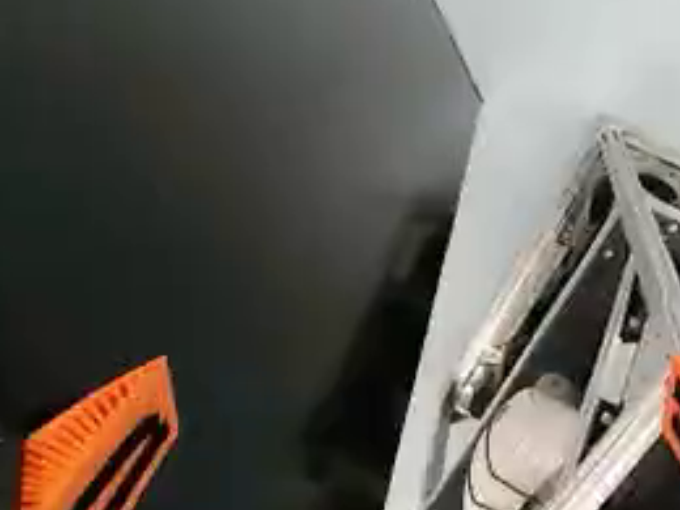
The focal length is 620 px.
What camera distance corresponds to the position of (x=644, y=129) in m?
0.791

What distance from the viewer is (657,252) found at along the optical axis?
1.512ft

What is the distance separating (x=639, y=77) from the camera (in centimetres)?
76.5

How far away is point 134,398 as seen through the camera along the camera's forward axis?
16.8cm

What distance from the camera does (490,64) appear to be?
81.0 cm

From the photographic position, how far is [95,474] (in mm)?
149

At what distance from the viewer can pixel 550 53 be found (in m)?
0.783

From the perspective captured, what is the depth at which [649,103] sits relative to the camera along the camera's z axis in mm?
776

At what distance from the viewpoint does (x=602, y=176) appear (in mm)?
766
